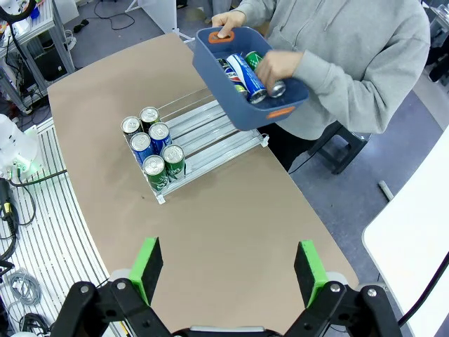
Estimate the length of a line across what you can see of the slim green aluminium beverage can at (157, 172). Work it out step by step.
Real size ~ 4.6 cm
Edge pixels: (146, 175), (166, 170)
Size in pixels = sqrt((166 - 146)**2 + (175 - 170)**2) = 21 px
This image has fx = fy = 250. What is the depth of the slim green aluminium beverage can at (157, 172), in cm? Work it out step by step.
Depth = focal length * real size / size in pixels = 250 * 4.6 / 21 = 54.8 cm
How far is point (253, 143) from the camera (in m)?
0.779
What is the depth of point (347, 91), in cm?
52.1
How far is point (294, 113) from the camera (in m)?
0.763
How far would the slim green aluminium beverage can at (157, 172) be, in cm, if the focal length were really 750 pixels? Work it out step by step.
Depth = focal length * real size / size in pixels = 750 * 4.6 / 21 = 164.3 cm
